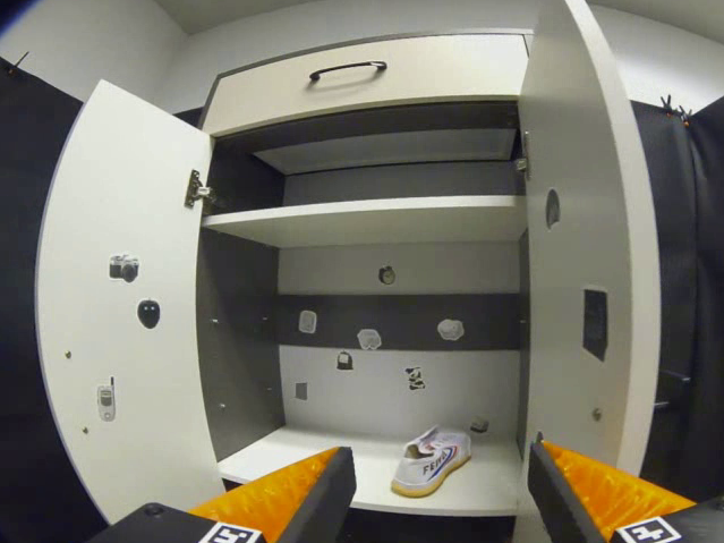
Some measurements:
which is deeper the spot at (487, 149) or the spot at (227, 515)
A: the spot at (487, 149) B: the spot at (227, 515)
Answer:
A
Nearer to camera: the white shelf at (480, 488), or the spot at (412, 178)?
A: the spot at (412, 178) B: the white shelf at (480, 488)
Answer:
B
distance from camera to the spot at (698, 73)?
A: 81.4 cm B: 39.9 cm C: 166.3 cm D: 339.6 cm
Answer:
A
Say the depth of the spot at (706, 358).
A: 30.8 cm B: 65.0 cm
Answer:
B
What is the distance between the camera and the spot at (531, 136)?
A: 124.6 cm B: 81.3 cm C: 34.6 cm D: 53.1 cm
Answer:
C
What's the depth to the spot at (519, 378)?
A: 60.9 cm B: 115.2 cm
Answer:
A
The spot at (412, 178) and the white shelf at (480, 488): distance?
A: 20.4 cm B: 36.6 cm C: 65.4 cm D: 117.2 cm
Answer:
C
